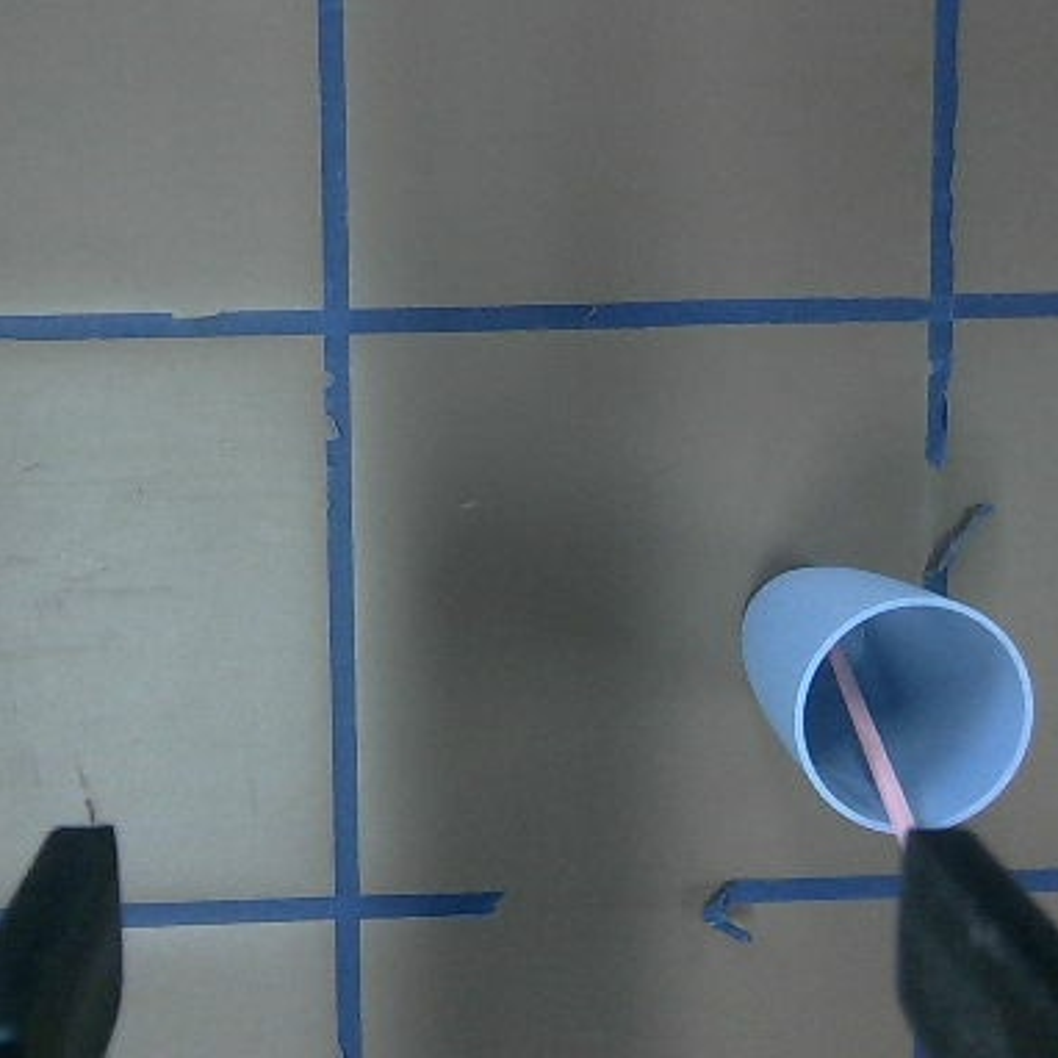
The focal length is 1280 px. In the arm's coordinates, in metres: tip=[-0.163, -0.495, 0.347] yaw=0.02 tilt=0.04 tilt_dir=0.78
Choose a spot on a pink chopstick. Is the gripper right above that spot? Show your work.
Pink chopstick: at (882, 768)
Where the gripper would land: (406, 473)
Gap right in the image ≈ 0.158 m
Gap up in the image ≈ -0.091 m
Image right, in the arm's axes = (cos(yaw), sin(yaw)) = (cos(0.02), sin(0.02)) = (1.000, 0.020)
Image up, in the arm's axes = (-sin(yaw), cos(yaw)) = (-0.020, 1.000)
Move = gap right × image right + gap up × image up = 0.158 × (1.000, 0.020) + (-0.091) × (-0.020, 1.000) = (0.160, -0.088) m
Target = tip + move = (-0.163, -0.495) + (0.160, -0.088) = (-0.003, -0.583) m
Length of the move = √(0.160² + (-0.088)²) = 0.183 m
Lined up (within 0.02 m)? 0.183 ≥ 0.02, so no
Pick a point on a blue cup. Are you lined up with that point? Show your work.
Blue cup: at (943, 677)
Where the gripper would land: (406, 473)
Gap right in the image ≈ 0.195 m
Gap up in the image ≈ -0.070 m
Image right, in the arm's axes = (cos(yaw), sin(yaw)) = (cos(0.02), sin(0.02)) = (1.000, 0.020)
Image up, in the arm's axes = (-sin(yaw), cos(yaw)) = (-0.020, 1.000)
Move = gap right × image right + gap up × image up = 0.195 × (1.000, 0.020) + (-0.070) × (-0.020, 1.000) = (0.196, -0.066) m
Target = tip + move = (-0.163, -0.495) + (0.196, -0.066) = (0.033, -0.561) m
Length of the move = √(0.196² + (-0.066)²) = 0.207 m
Lined up (within 0.02 m)? 0.207 ≥ 0.02, so no
